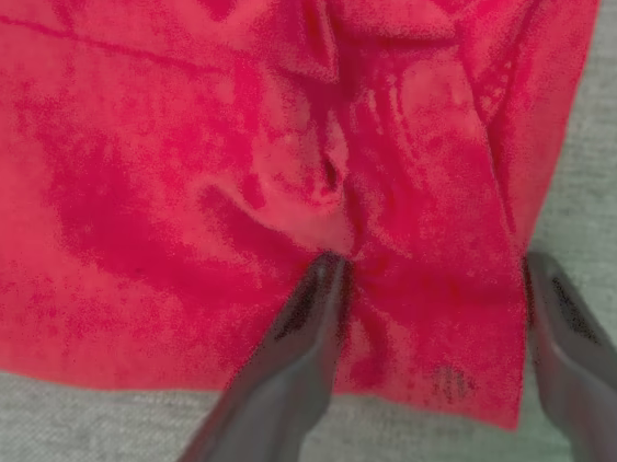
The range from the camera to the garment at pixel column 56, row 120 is 10.2 cm.
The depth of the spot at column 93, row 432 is 10.6 cm.
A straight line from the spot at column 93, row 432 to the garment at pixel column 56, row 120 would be 5.6 cm long.
